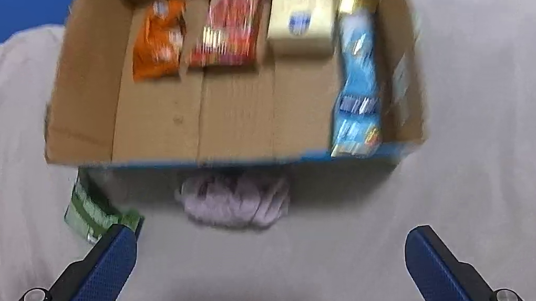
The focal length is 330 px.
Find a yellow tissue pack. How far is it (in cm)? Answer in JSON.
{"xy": [304, 7], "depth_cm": 29.6}
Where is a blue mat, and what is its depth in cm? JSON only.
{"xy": [4, 4], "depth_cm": 57.3}
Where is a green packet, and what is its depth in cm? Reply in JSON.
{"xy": [96, 214], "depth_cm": 31.2}
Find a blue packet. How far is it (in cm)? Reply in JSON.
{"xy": [357, 83], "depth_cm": 29.4}
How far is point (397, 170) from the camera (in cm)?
29.1
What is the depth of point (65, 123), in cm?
28.5
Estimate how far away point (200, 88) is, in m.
0.353
